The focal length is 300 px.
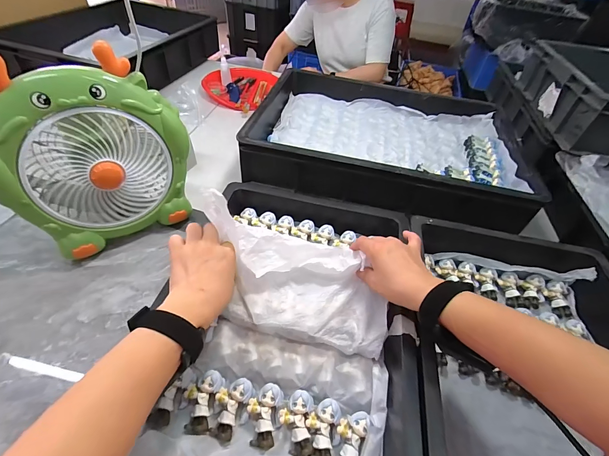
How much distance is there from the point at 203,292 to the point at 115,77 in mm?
311

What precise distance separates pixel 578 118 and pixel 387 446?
2.238ft

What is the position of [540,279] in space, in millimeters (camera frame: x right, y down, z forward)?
(374, 82, 471)

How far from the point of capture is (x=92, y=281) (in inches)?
18.54

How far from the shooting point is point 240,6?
2.053 metres

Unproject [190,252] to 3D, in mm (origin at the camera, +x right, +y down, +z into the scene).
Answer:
(-130, 28, 346)

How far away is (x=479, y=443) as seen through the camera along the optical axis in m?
0.344

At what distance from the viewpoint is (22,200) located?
0.398 metres

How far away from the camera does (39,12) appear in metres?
0.909

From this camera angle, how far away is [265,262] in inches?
16.56

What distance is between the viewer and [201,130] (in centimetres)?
78.6

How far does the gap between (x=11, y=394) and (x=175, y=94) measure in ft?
2.396

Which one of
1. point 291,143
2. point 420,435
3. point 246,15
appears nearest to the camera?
point 420,435

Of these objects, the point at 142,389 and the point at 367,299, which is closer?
the point at 142,389

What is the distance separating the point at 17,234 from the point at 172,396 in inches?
16.34

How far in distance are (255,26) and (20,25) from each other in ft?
5.067

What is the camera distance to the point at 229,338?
1.283 ft

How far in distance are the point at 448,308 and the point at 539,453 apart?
21.3 centimetres

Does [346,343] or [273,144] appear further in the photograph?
[273,144]

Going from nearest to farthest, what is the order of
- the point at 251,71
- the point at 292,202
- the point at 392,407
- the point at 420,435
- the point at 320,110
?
the point at 420,435 < the point at 392,407 < the point at 292,202 < the point at 320,110 < the point at 251,71

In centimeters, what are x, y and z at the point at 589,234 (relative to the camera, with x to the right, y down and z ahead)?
(47.0, 1.0, 48.9)

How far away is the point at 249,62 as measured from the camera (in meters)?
1.683

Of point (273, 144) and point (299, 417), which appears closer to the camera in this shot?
point (299, 417)
